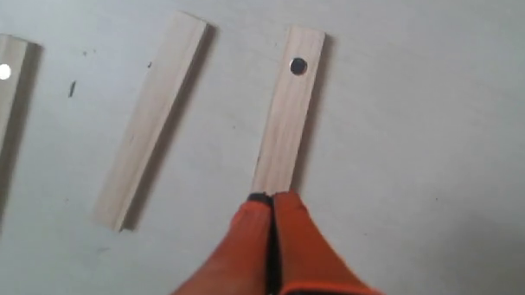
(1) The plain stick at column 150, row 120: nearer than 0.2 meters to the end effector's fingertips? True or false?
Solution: true
